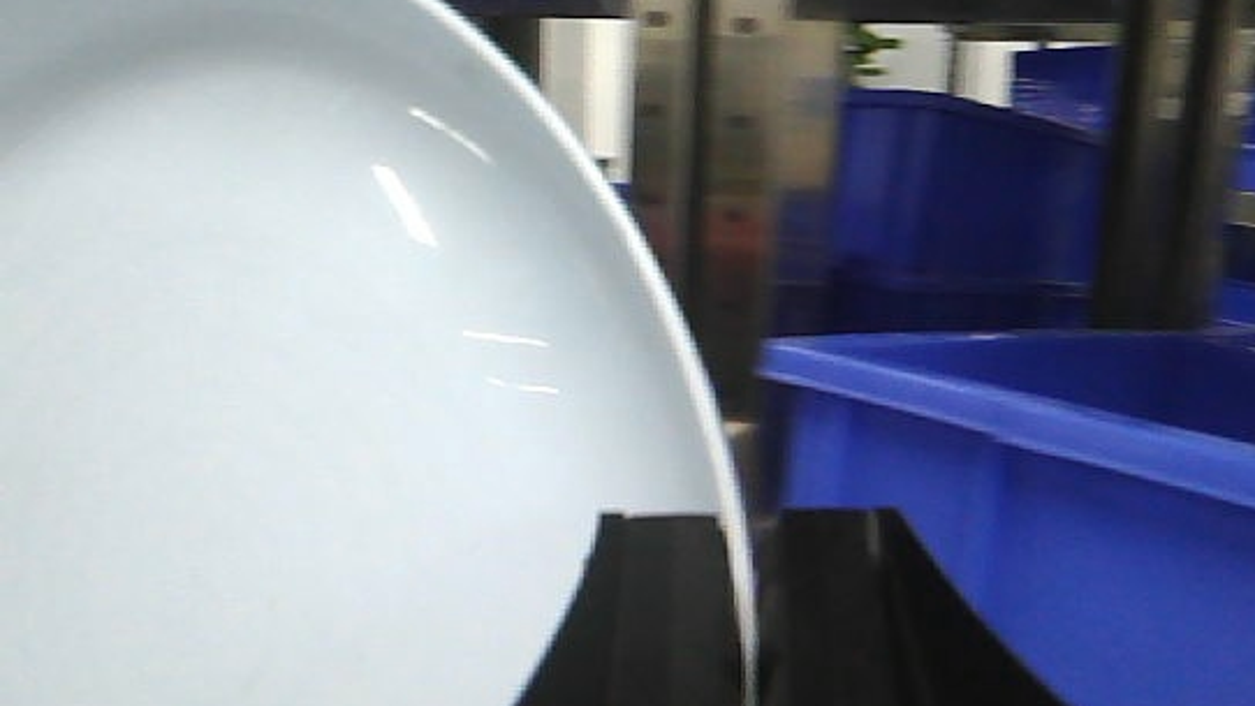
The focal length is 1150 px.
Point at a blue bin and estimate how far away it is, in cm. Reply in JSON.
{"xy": [959, 188], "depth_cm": 98.9}
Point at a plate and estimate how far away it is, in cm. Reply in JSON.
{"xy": [348, 348], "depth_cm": 16.2}
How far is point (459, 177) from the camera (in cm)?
16.7
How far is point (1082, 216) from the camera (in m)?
1.141
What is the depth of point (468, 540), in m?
0.161
